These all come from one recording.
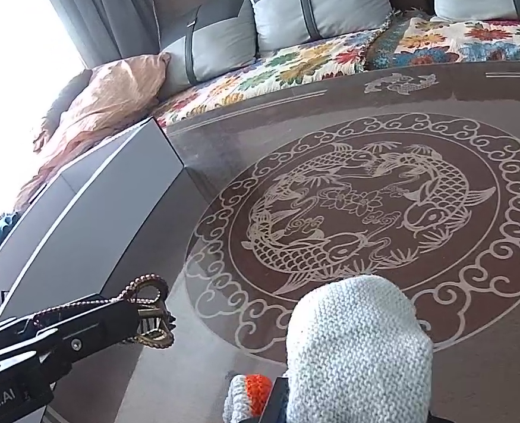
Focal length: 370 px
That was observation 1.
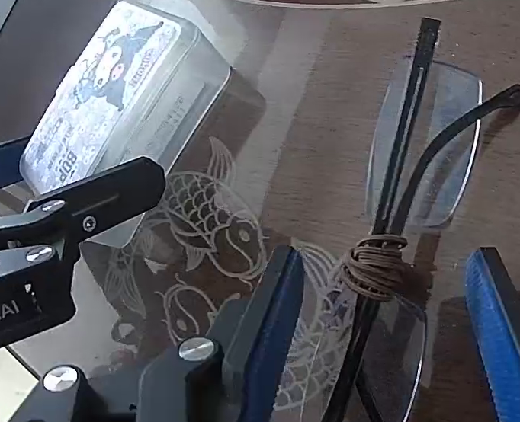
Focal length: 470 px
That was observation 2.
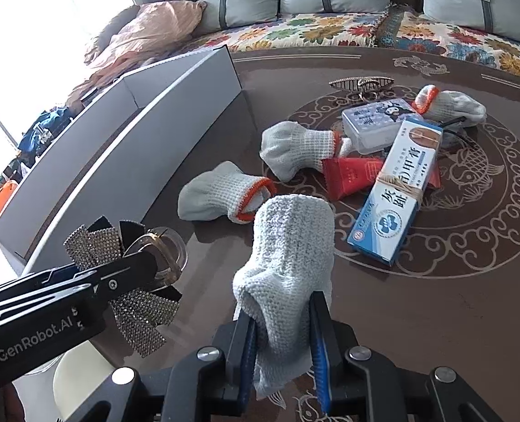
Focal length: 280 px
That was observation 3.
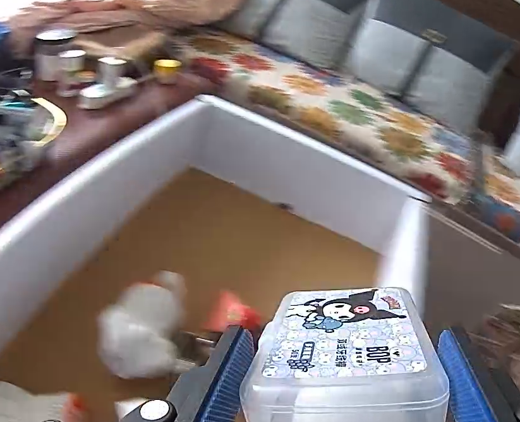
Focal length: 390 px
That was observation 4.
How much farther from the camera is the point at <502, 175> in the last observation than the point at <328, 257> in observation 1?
80.6 cm
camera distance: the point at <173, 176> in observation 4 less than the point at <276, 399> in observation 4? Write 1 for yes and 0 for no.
0
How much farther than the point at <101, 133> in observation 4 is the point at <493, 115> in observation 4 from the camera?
Around 60.5 cm
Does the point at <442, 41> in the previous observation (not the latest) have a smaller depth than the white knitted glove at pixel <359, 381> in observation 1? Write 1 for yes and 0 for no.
0
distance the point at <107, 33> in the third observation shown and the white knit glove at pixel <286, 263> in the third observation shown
Around 174.0 cm
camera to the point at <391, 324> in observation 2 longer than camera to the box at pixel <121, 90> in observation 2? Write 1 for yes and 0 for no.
0
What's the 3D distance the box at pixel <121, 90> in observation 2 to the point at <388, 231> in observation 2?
Around 10.8 cm
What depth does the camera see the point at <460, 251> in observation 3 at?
Around 20.4 cm
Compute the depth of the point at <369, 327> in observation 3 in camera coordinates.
Around 19.4 cm
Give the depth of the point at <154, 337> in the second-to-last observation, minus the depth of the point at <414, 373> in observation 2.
2.5 cm
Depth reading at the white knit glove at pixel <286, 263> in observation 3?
Around 10.6 cm
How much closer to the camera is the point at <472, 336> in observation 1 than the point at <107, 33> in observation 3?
100.5 cm
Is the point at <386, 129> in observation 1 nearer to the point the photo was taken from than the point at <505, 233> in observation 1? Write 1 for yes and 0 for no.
0
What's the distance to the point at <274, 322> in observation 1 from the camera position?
Around 26.0 cm
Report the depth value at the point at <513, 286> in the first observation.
Around 18.8 cm
